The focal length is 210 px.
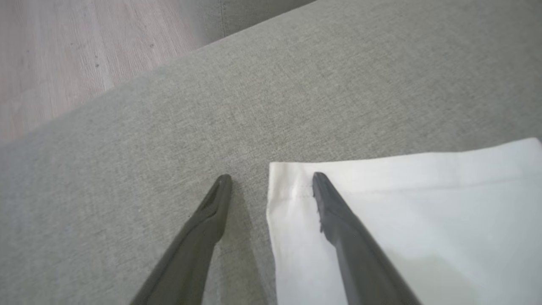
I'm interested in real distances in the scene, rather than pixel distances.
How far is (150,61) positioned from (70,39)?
277 mm

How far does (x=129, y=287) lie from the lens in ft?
0.308

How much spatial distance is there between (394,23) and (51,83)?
81.4cm

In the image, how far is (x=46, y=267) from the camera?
0.101 m

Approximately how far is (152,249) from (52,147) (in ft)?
0.355

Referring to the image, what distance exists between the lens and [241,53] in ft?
0.461

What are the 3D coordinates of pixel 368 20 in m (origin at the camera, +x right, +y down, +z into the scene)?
(0.065, -0.095, 0.135)

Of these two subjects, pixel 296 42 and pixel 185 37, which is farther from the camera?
pixel 185 37

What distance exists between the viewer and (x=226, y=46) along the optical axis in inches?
5.76

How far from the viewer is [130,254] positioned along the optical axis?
98 millimetres

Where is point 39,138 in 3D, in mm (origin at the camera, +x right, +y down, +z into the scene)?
(-160, -16, 135)

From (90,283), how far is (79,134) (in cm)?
9.1

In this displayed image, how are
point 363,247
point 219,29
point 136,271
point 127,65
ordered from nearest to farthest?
point 363,247, point 136,271, point 219,29, point 127,65

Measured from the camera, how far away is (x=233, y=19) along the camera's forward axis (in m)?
0.269

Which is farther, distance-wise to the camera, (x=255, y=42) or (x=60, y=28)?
(x=60, y=28)

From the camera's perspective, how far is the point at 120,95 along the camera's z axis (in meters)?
0.140

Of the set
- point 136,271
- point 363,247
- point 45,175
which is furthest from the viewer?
point 45,175

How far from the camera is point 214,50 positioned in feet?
0.481

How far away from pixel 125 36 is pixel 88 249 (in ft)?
2.258

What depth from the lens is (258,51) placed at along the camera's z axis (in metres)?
0.139

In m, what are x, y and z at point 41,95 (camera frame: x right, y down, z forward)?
(-0.632, -0.183, 0.535)

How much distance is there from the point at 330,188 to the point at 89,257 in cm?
12.3

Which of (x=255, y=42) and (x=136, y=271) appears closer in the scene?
(x=136, y=271)
